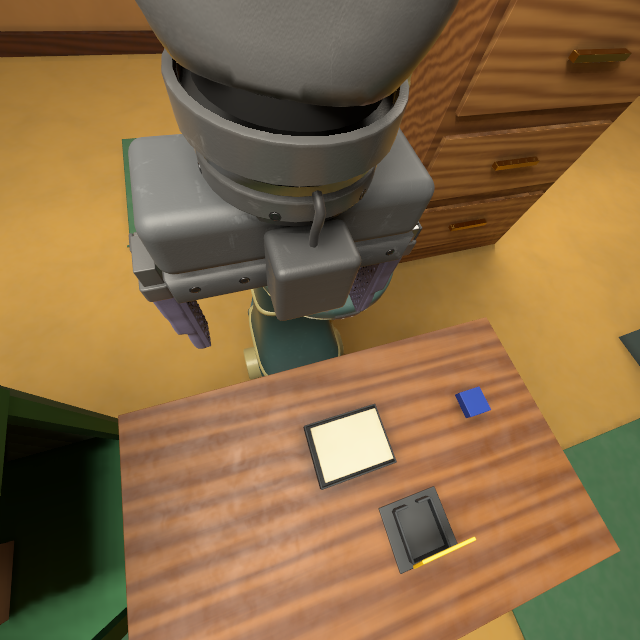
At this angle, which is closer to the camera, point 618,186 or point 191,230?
point 191,230

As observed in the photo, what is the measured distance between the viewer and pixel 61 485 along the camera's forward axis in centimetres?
77.4

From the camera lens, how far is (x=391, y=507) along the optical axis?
66.1 cm

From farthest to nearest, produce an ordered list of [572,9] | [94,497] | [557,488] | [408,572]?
[572,9] > [94,497] > [557,488] > [408,572]

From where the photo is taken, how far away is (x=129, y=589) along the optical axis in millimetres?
561

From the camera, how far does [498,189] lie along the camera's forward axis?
145.8cm

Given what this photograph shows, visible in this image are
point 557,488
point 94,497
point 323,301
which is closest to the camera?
point 323,301

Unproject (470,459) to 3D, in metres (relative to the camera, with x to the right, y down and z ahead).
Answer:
(0.360, 0.333, 0.729)

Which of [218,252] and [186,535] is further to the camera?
[186,535]

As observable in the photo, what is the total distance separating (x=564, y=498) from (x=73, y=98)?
337.6 cm

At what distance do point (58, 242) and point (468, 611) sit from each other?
2248mm

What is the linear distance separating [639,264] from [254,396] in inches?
109.94

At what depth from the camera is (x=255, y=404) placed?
28.56 inches

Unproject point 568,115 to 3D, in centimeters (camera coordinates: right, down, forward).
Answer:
(97.2, -80.0, 119.3)

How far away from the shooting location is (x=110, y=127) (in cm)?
207.8

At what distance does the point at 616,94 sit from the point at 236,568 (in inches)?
75.63

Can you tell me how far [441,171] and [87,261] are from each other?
1801mm

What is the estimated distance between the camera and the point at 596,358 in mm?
1741

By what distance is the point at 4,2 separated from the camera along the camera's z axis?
206.9 cm

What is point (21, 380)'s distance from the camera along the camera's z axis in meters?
1.346

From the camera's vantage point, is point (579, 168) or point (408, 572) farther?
point (579, 168)

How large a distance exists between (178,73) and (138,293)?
5.753 feet

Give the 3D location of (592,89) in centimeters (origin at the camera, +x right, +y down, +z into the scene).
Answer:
(97.2, -82.2, 108.8)
